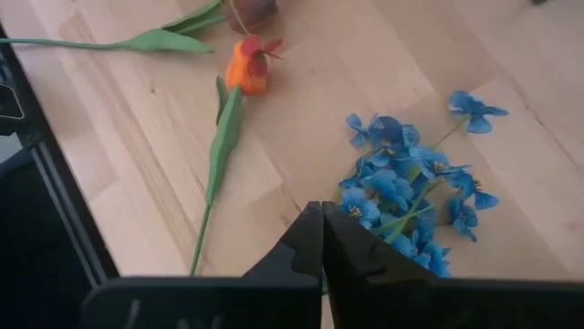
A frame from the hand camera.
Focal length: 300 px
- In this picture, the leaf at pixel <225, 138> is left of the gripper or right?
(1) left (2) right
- 1
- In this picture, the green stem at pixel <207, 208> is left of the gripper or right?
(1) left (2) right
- 1
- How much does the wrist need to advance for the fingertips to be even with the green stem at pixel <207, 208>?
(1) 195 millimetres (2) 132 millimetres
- 2
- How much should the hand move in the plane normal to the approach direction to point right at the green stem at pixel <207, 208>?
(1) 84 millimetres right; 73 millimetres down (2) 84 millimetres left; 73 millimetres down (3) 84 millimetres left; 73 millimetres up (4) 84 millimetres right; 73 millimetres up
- 2
